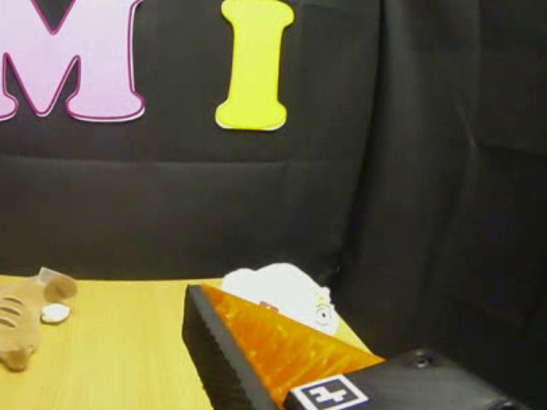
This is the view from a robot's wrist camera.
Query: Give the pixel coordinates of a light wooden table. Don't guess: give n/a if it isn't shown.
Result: [87, 393]
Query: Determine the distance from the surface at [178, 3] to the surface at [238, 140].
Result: Around 340 millimetres
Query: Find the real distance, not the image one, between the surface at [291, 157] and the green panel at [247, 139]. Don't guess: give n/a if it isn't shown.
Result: n/a
